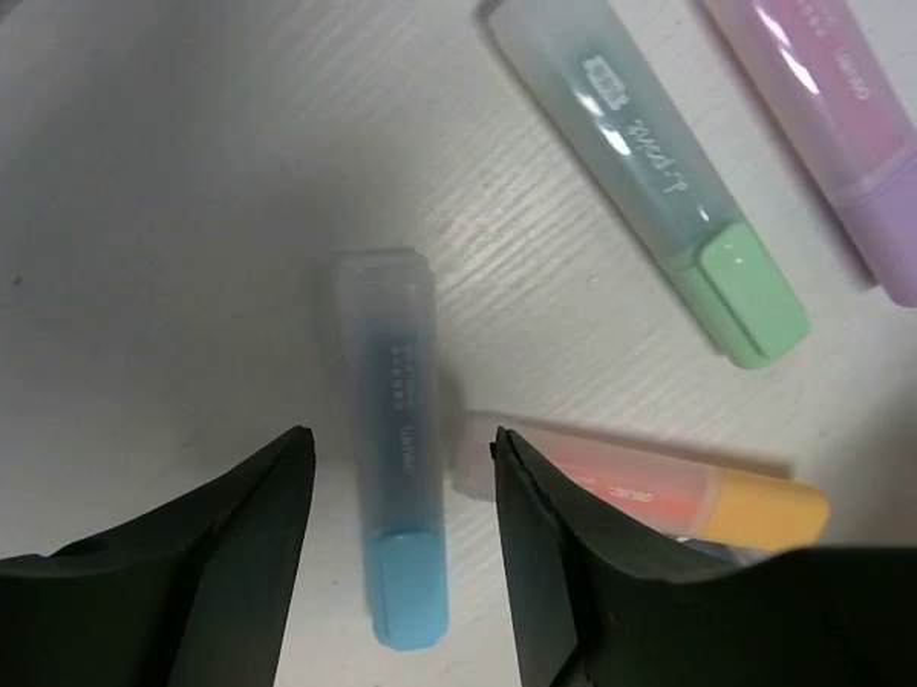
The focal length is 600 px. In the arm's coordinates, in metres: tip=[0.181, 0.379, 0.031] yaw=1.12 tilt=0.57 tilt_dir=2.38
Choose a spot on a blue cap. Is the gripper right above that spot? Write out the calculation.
Blue cap: pixel (407, 565)
Where the gripper would land: (398, 431)
Offset right in the picture ≈ 0.001 m
Offset up in the picture ≈ -0.039 m
Picture right, in the arm's axes = (cos(yaw), sin(yaw)) = (cos(1.12), sin(1.12)) = (0.436, 0.900)
Picture up, in the arm's axes = (-sin(yaw), cos(yaw)) = (-0.900, 0.436)
Move = offset right × picture right + offset up × picture up = 0.001 × (0.436, 0.900) + (-0.039) × (-0.900, 0.436) = (0.036, -0.016) m
New position = tip + move = (0.181, 0.379) + (0.036, -0.016) = (0.217, 0.363) m
Distance to move = √(0.036² + (-0.016)²) = 0.039 m
Lined up (within 0.02 m)? 0.039 ≥ 0.02, so no
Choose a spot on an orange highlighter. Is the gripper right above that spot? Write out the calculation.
Orange highlighter: pixel (677, 496)
Where the gripper would land: (398, 431)
Offset right in the picture ≈ 0.081 m
Offset up in the picture ≈ -0.024 m
Picture right, in the arm's axes = (cos(yaw), sin(yaw)) = (cos(1.12), sin(1.12)) = (0.436, 0.900)
Picture up, in the arm's axes = (-sin(yaw), cos(yaw)) = (-0.900, 0.436)
Move = offset right × picture right + offset up × picture up = 0.081 × (0.436, 0.900) + (-0.024) × (-0.900, 0.436) = (0.057, 0.062) m
New position = tip + move = (0.181, 0.379) + (0.057, 0.062) = (0.238, 0.441) m
Distance to move = √(0.057² + 0.062²) = 0.084 m
Lined up (within 0.02 m)? 0.084 ≥ 0.02, so no
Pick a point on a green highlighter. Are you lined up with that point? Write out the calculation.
Green highlighter: pixel (571, 52)
Where the gripper would land: (398, 431)
Offset right in the picture ≈ 0.039 m
Offset up in the picture ≈ 0.090 m
Picture right, in the arm's axes = (cos(yaw), sin(yaw)) = (cos(1.12), sin(1.12)) = (0.436, 0.900)
Picture up, in the arm's axes = (-sin(yaw), cos(yaw)) = (-0.900, 0.436)
Move = offset right × picture right + offset up × picture up = 0.039 × (0.436, 0.900) + 0.090 × (-0.900, 0.436) = (-0.064, 0.074) m
New position = tip + move = (0.181, 0.379) + (-0.064, 0.074) = (0.117, 0.453) m
Distance to move = √((-0.064)² + 0.074²) = 0.098 m
Lined up (within 0.02 m)? 0.098 ≥ 0.02, so no
